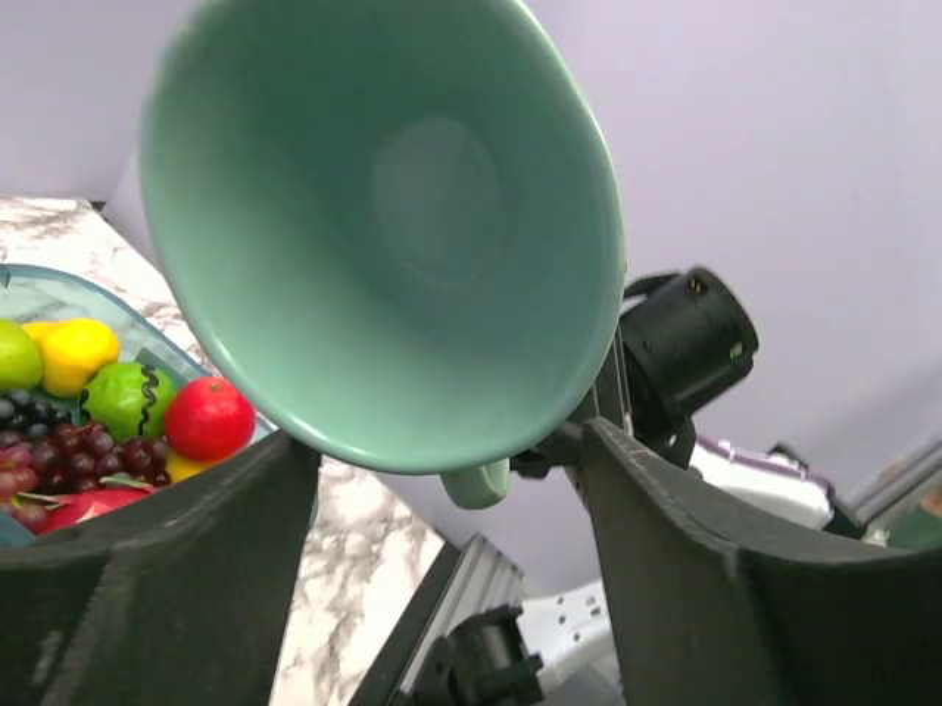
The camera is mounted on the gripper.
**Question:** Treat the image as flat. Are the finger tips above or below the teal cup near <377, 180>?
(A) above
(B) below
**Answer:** (B)

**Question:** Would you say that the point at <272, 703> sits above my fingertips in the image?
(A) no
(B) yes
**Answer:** (A)

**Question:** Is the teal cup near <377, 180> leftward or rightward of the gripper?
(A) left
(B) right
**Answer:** (A)

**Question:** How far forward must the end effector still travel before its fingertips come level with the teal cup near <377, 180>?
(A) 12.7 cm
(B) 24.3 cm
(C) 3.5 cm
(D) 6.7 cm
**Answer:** (C)

